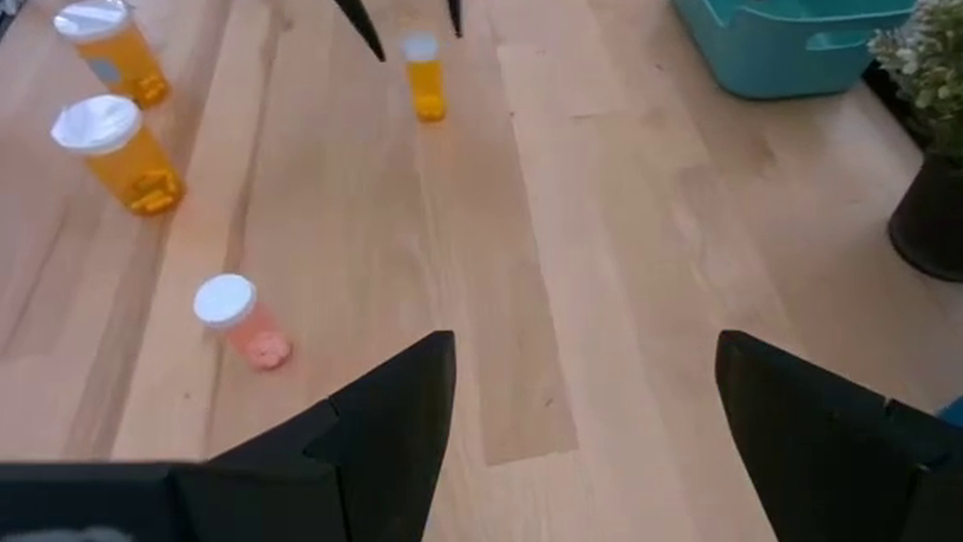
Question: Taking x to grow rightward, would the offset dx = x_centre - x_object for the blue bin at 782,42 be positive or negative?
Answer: negative

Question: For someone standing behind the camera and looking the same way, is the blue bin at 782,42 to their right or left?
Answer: right

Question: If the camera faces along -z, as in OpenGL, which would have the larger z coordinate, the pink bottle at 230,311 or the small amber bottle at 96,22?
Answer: the pink bottle

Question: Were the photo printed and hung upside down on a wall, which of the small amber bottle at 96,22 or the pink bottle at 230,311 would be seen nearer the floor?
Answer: the small amber bottle

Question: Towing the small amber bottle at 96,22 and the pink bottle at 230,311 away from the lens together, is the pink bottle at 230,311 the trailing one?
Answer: yes

